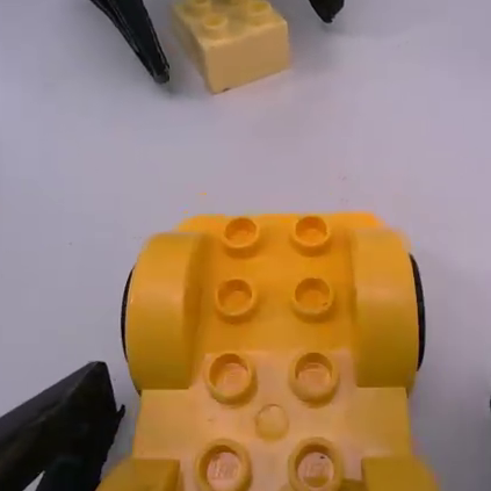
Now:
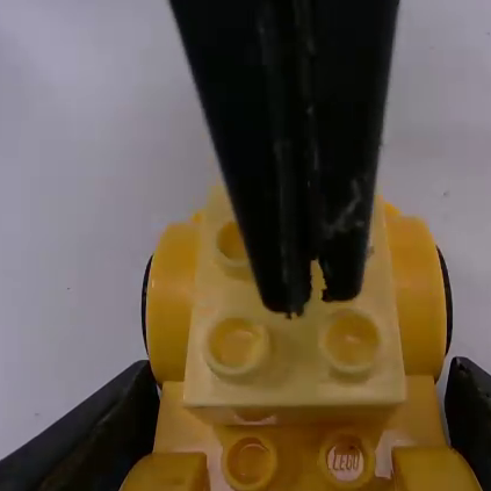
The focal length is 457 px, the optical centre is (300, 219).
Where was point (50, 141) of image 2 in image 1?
out of view
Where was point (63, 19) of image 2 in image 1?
out of view
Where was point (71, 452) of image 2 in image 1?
on the gripper
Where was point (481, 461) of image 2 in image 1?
on the gripper
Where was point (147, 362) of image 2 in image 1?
on the gripper
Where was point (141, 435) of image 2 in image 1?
on the gripper
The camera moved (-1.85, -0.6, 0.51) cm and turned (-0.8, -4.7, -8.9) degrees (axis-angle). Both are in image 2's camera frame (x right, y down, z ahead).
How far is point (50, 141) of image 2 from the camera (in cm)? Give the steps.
Same point in image 1: out of view, so can't triangulate
Depth ≈ 15.3 cm
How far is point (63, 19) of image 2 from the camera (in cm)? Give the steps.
Same point in image 1: out of view, so can't triangulate
Depth ≈ 19.5 cm
